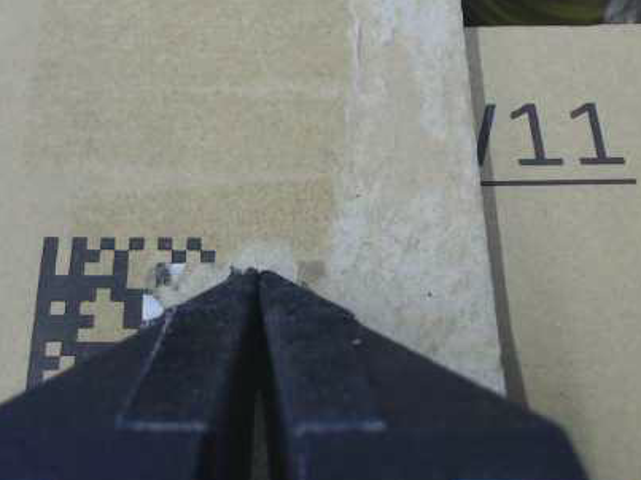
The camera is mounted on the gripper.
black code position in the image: (96,298)
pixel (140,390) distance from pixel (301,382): 0.7 in
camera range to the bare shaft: not in view
